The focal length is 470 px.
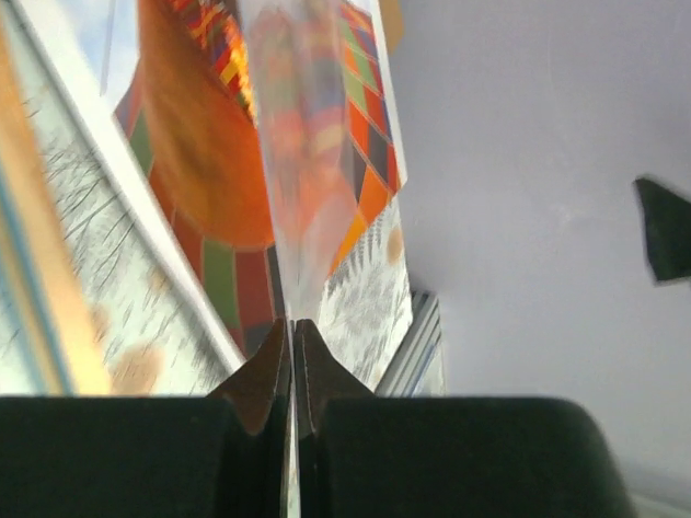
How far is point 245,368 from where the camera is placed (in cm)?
9.6

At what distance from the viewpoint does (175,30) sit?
0.216 meters

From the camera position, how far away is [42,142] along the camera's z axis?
0.563ft

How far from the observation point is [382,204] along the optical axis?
448mm

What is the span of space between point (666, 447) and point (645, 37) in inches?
20.28

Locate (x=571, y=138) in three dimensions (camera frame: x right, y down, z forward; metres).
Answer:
(0.214, -0.115, 0.470)

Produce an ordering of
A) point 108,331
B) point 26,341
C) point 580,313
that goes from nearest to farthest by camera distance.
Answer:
point 26,341
point 108,331
point 580,313

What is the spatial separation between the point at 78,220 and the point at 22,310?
0.138 feet

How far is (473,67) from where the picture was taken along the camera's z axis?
1.533 feet

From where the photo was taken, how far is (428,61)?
48.1 centimetres

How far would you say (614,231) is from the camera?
50.6 cm

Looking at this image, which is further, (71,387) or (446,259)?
(446,259)

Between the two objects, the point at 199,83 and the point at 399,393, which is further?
the point at 399,393

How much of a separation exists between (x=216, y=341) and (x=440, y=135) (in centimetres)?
35.8

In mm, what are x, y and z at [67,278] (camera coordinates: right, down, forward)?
(-106, 7, 170)

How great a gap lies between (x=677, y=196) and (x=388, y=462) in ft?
1.433

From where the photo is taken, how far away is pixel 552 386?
66.8cm

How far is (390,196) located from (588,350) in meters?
0.345

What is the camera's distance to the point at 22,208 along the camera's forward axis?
158 mm

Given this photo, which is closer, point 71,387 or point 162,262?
point 71,387

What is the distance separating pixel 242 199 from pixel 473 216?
357 mm

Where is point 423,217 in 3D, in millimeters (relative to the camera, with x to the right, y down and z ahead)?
(94, -51, 593)

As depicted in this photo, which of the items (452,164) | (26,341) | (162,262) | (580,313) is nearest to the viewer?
(26,341)
